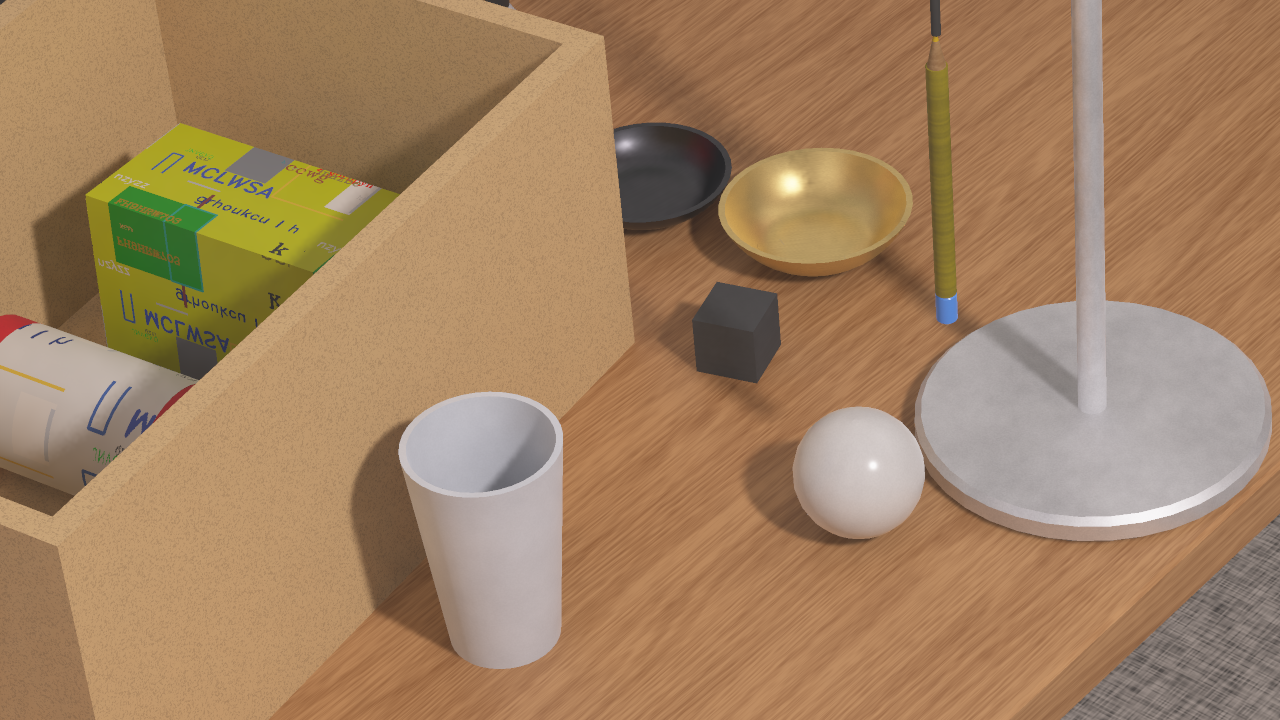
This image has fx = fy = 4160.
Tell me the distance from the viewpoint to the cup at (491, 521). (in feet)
Around 5.5 ft.
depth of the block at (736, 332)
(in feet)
Approximately 6.1 ft.
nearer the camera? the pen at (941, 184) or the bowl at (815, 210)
the pen
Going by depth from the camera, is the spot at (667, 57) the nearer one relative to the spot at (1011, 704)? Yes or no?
No
